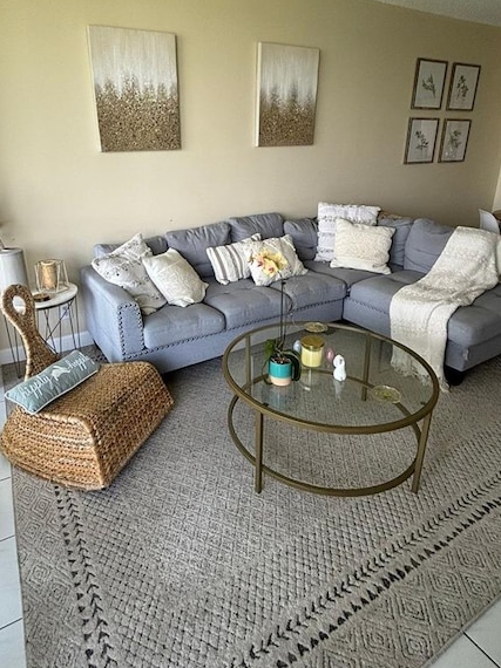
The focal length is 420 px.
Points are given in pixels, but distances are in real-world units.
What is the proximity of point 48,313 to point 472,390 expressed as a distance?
2.70 m

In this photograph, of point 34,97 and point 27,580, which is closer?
point 27,580

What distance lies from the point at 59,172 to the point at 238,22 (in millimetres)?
1686

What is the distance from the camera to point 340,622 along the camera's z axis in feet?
4.83

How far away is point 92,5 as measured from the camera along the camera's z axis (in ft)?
7.29

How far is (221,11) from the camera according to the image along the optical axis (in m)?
2.66

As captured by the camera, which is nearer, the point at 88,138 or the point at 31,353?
the point at 31,353

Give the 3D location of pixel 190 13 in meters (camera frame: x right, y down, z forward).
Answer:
(-0.40, -2.18, 2.55)

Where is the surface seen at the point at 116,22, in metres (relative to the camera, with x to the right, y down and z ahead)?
(-0.84, -1.96, 2.33)

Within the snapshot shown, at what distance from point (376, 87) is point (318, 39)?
0.78 m

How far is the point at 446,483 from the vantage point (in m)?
2.01

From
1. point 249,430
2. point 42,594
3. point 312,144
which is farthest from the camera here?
point 312,144

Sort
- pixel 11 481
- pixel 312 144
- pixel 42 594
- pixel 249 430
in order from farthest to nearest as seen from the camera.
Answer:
1. pixel 312 144
2. pixel 249 430
3. pixel 11 481
4. pixel 42 594

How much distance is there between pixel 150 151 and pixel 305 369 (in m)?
1.84

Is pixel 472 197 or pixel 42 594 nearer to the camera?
pixel 42 594

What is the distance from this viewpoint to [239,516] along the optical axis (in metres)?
1.78

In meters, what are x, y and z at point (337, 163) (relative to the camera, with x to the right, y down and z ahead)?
(0.77, -1.57, 3.75)

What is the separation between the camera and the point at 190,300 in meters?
2.61

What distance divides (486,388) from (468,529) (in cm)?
108

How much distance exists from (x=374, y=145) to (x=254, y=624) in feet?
12.6

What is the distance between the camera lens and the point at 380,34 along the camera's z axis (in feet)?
11.3

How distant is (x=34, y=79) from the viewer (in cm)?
221

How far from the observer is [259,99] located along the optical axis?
9.96 feet
